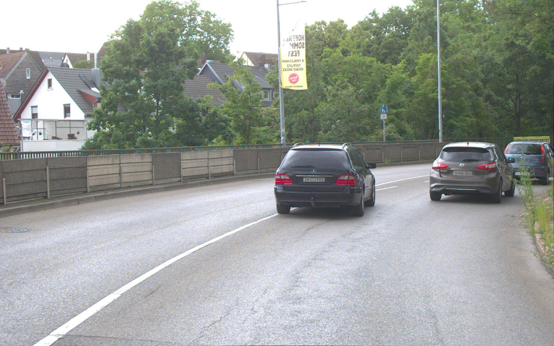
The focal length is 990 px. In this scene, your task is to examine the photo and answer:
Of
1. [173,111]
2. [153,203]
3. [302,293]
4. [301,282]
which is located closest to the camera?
[302,293]

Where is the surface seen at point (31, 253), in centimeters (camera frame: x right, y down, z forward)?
(-335, 115, 1360)

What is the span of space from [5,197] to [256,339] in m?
12.6

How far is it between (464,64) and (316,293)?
6141 centimetres

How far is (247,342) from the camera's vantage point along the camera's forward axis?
8.12m

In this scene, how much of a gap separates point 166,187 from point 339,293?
666 inches

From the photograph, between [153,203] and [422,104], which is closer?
[153,203]

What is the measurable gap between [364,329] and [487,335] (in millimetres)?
1053

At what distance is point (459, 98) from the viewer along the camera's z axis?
6831 cm

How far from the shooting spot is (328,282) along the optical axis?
1147cm

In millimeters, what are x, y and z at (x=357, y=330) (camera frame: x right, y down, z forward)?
(714, 1386, 8567)

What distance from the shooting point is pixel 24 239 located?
15221 millimetres

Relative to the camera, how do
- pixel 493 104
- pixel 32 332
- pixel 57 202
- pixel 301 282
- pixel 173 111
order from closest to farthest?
pixel 32 332 < pixel 301 282 < pixel 57 202 < pixel 173 111 < pixel 493 104

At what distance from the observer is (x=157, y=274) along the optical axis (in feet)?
38.1

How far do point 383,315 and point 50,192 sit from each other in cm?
1387

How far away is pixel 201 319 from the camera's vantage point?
8.93 meters

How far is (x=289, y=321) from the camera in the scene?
29.4 feet

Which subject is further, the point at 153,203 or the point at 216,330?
the point at 153,203

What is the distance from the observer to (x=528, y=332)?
8564mm

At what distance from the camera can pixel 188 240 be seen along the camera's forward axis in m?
15.4

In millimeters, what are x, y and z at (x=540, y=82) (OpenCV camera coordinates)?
(21368, -6959, 79738)

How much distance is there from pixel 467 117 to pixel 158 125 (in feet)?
96.3

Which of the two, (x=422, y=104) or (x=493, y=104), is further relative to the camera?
(x=493, y=104)
